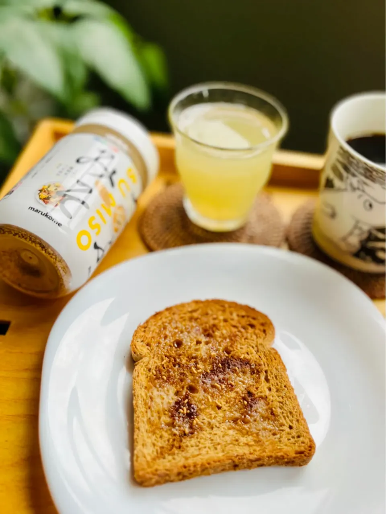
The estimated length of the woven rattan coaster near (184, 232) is 10.5cm.
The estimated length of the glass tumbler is 10.2cm.
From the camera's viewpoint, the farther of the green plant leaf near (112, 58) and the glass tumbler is the green plant leaf.
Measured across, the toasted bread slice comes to 10.4cm.
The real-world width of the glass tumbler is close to 6.6cm.
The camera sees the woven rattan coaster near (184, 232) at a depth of 51.3cm.
